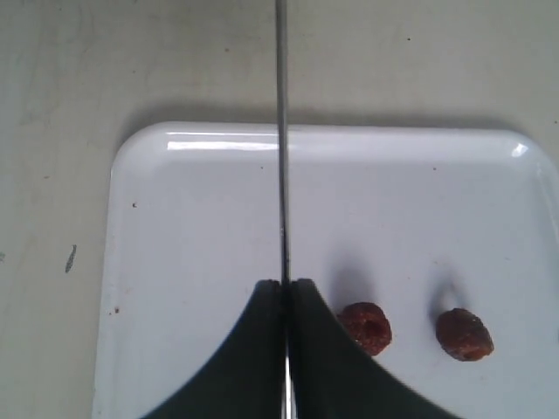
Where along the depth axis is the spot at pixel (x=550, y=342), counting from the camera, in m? 0.238 m
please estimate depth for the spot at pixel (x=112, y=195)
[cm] 22.4 cm
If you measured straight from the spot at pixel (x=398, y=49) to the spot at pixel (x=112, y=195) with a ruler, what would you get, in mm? 206 mm
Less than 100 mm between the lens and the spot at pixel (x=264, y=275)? no
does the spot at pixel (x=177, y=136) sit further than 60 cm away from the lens no
